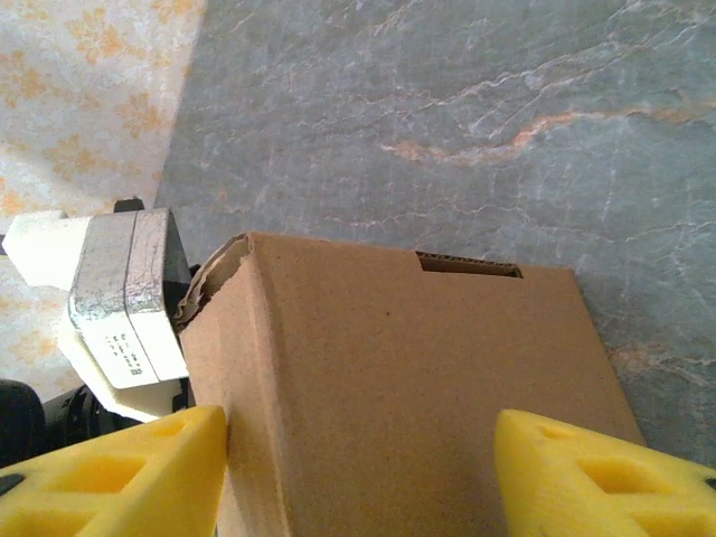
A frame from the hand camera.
Depth of the folded cardboard at <403, 369> from the viewer? In meters, please. Format: JSON
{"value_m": 0.103}

How far into the scene is point <597, 107>, counting from the camera? In meters, please. Format: JSON
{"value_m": 0.193}

What's the camera depth reading for point <210, 458>? In meters, please. Format: JSON
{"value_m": 0.084}

